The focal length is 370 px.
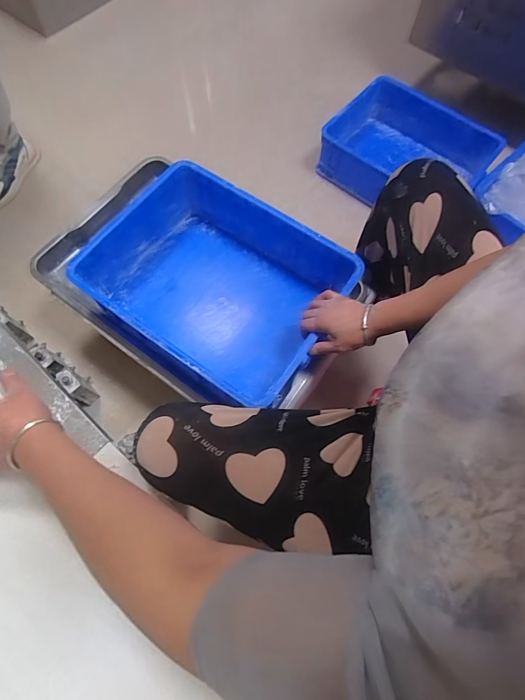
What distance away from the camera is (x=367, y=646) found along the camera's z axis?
0.516 ft

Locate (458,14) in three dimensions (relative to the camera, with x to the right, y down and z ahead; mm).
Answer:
(544, -931, 1037)

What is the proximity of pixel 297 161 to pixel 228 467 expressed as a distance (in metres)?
1.088

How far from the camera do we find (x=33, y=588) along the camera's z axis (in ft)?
1.353

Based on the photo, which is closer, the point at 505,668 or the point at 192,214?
the point at 505,668

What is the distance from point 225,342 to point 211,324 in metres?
0.050

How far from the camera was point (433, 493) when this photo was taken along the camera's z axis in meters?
0.192

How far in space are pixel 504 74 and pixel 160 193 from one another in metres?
1.174

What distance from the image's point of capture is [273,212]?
2.244ft

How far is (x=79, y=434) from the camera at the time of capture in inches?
21.00

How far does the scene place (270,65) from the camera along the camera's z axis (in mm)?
1474

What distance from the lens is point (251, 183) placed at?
3.752ft

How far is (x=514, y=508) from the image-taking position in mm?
174

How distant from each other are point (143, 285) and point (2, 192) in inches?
26.56

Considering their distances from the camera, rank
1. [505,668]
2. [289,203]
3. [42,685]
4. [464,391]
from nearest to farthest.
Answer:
[505,668] → [464,391] → [42,685] → [289,203]

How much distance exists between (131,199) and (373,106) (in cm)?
84.7

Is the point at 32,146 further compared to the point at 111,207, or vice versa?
the point at 32,146

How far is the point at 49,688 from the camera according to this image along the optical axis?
1.248ft

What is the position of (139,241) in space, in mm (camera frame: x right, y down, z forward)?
(-252, -222, 766)

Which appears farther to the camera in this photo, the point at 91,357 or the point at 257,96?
the point at 257,96

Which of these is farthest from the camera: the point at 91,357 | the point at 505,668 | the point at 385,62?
the point at 385,62

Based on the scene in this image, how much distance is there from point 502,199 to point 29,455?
1.106m

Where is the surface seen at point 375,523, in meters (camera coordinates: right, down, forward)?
(0.056, 0.087, 0.186)
